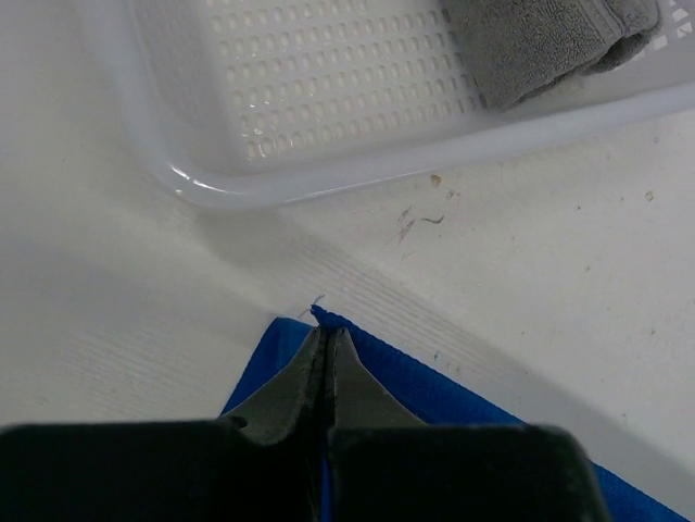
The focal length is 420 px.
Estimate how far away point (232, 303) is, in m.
0.252
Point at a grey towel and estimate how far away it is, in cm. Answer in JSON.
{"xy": [522, 46], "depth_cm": 23.1}
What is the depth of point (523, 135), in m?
0.183
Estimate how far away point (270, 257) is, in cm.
25.9
